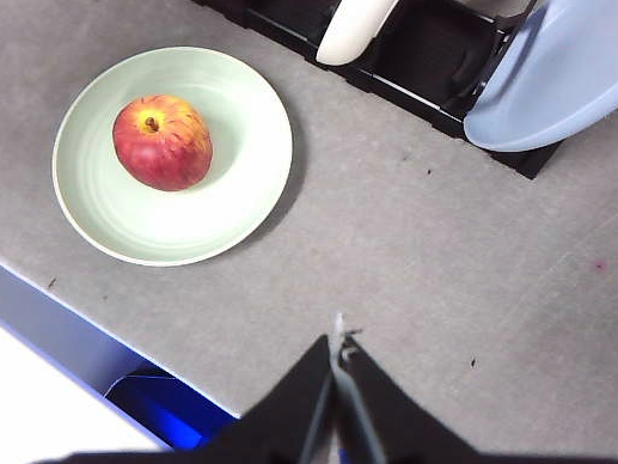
[INFO] lens-to-point at column 356, row 75 distance: 47.8 cm
[INFO] depth of the point at column 552, row 390: 40.5 cm
[INFO] measured depth of the point at column 525, row 78: 43.1 cm
[INFO] the green plate @ column 232, row 205 range from camera: 45.8 cm
[INFO] straight-line distance the green plate @ column 232, row 205 to the point at column 61, row 234: 14.5 cm
